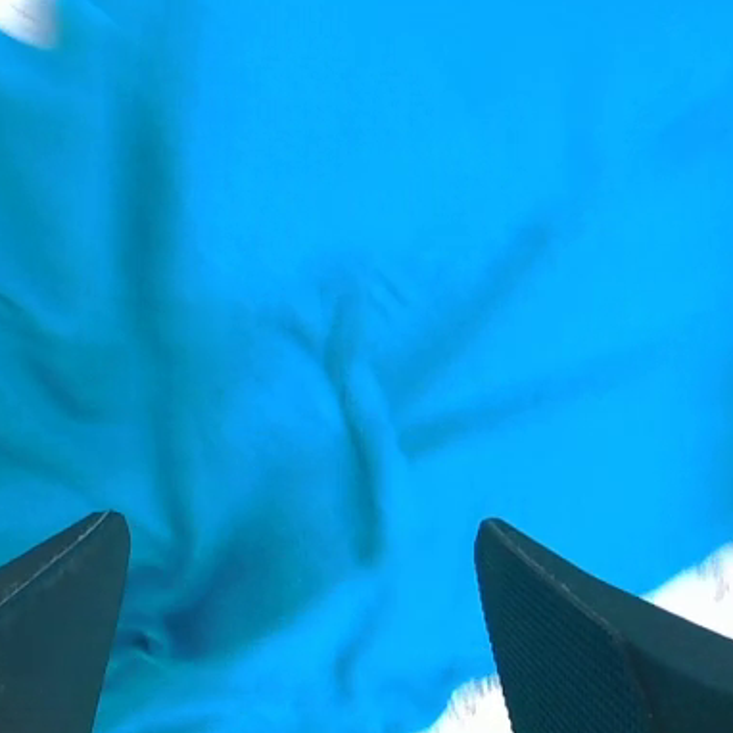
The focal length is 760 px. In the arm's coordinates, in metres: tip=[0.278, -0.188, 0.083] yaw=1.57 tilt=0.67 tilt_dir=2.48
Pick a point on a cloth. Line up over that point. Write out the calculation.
Cloth: pixel (309, 273)
Spot straight below the gripper: (189, 427)
Gap right in the image ≈ 0.035 m
Gap up in the image ≈ 0.040 m
Image right, in the arm's axes = (cos(yaw), sin(yaw)) = (cos(1.57), sin(1.57)) = (0.001, 1.000)
Image up, in the arm's axes = (-sin(yaw), cos(yaw)) = (-1.000, 0.001)
Move = gap right × image right + gap up × image up = 0.035 × (0.001, 1.000) + 0.040 × (-1.000, 0.001) = (-0.040, 0.035) m
New position = tip + move = (0.278, -0.188) + (-0.040, 0.035) = (0.238, -0.153) m
Length of the move = √((-0.040)² + 0.035²) = 0.053 m
Lined up to begin with (within 0.02 m)? 0.053 ≥ 0.02, so no
